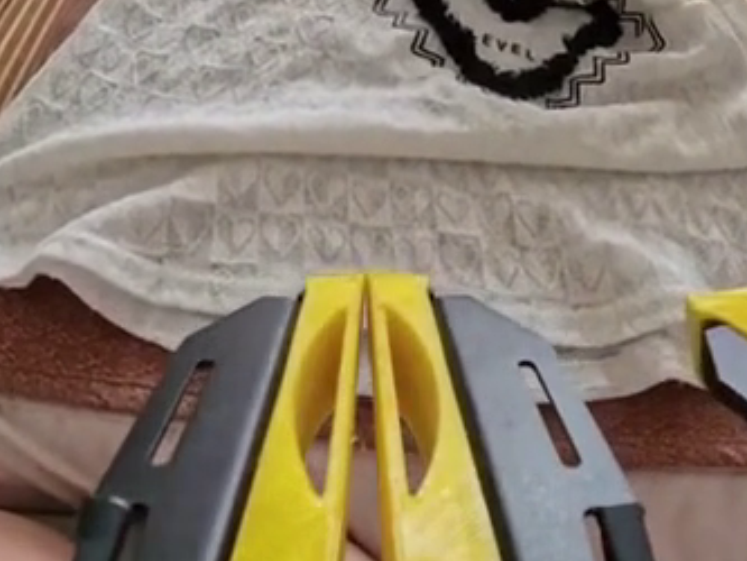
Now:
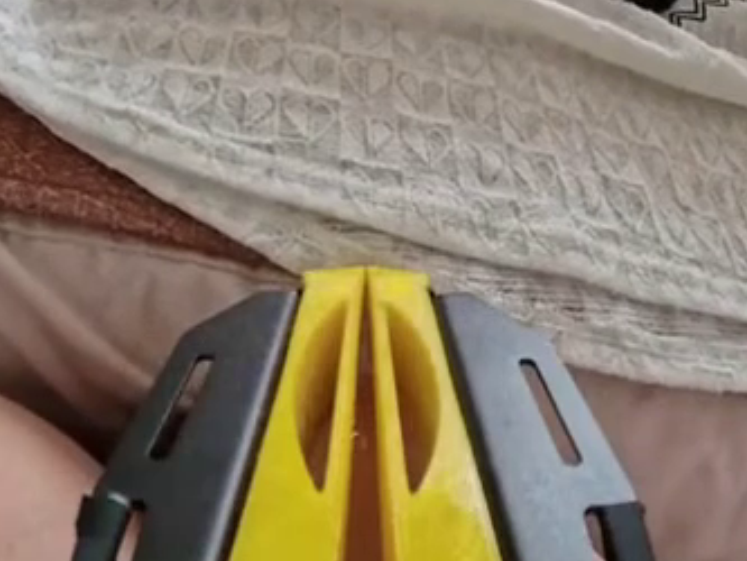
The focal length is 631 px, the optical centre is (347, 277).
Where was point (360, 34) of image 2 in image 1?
[256, 184]
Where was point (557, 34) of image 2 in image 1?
[443, 152]
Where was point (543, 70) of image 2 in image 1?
[421, 191]
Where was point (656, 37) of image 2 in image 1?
[539, 127]
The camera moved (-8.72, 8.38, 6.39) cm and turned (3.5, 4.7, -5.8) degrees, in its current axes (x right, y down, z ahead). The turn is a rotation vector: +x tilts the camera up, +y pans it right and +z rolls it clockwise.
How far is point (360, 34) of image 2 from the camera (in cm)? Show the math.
Same point in image 1: (256, 184)
Lens distortion: too large to triangulate
Depth ≈ 29.3 cm
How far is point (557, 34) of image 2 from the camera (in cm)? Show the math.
Same point in image 1: (443, 152)
Lens distortion: too large to triangulate
Depth ≈ 32.1 cm
